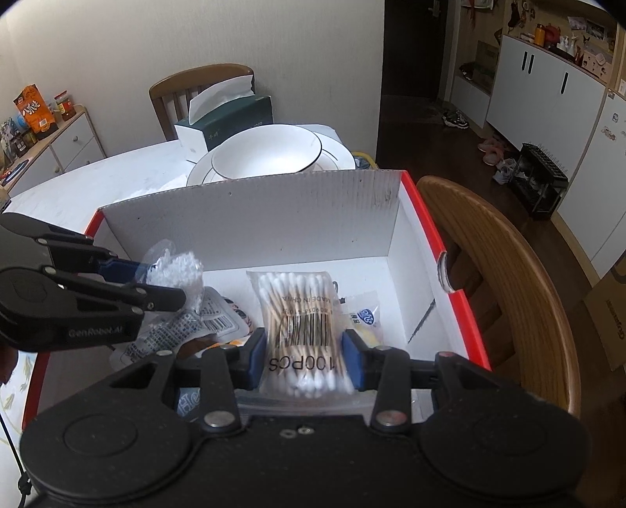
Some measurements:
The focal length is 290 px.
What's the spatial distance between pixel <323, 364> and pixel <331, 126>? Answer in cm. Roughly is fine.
about 122 cm

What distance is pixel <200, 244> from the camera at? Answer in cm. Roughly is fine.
about 27 cm

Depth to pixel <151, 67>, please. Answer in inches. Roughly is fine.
about 32 in

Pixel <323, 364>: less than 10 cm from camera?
nope

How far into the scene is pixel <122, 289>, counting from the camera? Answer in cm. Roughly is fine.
about 15 cm

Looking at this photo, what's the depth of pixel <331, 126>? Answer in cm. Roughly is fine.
about 116 cm

